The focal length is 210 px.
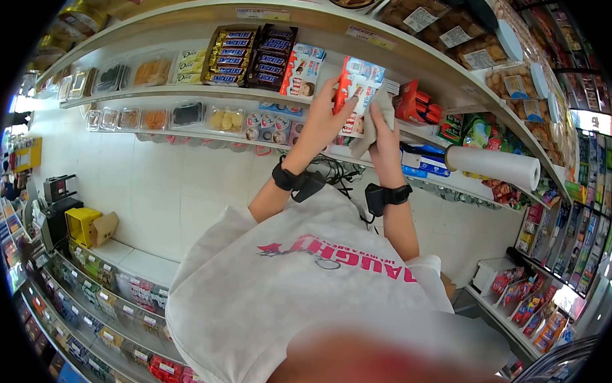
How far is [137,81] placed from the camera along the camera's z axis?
1.659 ft

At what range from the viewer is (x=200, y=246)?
24.0cm

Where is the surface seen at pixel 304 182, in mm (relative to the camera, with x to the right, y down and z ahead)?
(-2, -17, 383)

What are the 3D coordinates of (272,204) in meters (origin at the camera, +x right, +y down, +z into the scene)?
(-0.065, 0.025, 0.393)

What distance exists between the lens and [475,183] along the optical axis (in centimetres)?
113.2

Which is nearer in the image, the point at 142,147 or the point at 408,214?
the point at 408,214

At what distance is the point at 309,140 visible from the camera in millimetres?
339

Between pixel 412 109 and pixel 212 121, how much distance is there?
872mm

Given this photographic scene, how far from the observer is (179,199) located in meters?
1.520

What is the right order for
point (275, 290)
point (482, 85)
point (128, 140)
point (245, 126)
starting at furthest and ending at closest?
1. point (128, 140)
2. point (245, 126)
3. point (482, 85)
4. point (275, 290)

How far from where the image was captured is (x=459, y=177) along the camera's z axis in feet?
3.703

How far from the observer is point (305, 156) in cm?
34.6

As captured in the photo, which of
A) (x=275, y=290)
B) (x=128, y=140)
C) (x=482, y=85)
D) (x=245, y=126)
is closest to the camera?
(x=275, y=290)

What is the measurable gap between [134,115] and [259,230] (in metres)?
1.191

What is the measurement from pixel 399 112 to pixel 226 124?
0.756 m

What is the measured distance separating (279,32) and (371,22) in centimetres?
35.1

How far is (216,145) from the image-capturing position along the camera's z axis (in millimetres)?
1220

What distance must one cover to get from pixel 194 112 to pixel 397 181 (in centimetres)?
100.6

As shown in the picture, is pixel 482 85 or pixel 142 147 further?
pixel 142 147

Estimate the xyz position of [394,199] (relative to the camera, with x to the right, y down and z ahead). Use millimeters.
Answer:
(179, 16, 392)

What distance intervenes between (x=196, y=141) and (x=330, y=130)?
1423mm

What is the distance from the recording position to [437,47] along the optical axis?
0.300 m
